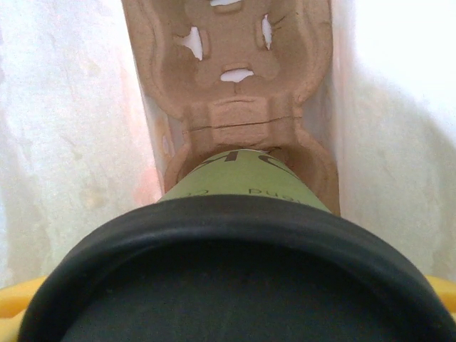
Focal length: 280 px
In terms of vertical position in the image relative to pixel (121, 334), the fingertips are further up.
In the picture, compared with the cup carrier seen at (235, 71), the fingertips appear lower.
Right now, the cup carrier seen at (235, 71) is 14 centimeters from the gripper tips.
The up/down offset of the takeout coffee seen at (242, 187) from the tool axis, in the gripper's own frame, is 3 centimeters up.
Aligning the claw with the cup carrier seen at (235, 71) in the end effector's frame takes 1 centimeter right and 5 centimeters up.
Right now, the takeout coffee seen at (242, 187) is 3 centimeters from the gripper tips.
